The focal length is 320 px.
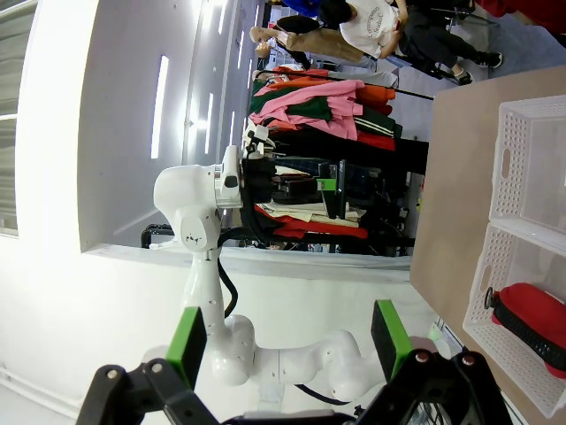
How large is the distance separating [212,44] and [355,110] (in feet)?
9.611

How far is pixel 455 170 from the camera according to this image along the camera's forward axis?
73.2 centimetres

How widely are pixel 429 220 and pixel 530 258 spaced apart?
0.426 m

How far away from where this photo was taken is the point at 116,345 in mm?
1626

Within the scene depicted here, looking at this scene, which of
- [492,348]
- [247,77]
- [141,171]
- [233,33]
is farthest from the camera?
[247,77]

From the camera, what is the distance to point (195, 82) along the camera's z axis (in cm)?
343.1

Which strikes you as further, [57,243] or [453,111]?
[57,243]

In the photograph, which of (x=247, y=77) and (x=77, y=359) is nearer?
(x=77, y=359)

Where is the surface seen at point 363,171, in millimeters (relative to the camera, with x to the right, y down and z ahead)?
(485, -280, 1887)

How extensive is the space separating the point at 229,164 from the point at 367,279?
1.582 meters

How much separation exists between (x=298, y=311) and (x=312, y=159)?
89.2cm

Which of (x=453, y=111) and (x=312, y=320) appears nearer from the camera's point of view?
(x=453, y=111)

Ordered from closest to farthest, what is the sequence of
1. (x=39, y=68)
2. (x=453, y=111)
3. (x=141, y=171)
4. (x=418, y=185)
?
1. (x=453, y=111)
2. (x=39, y=68)
3. (x=141, y=171)
4. (x=418, y=185)

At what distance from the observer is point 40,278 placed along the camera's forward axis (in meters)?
1.553

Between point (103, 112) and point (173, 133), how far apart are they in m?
1.359

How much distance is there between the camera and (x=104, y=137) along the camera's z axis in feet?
5.977

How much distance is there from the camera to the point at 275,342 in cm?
181.0

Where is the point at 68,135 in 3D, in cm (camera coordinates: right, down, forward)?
(-118.7, -45.5, 144.4)

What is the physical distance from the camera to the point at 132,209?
236.9 centimetres

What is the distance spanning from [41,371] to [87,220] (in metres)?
1.217

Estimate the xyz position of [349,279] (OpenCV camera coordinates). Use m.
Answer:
(0.398, 0.373, 1.887)

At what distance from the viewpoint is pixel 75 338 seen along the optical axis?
5.289 feet

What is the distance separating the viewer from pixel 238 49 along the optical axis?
4.728 metres
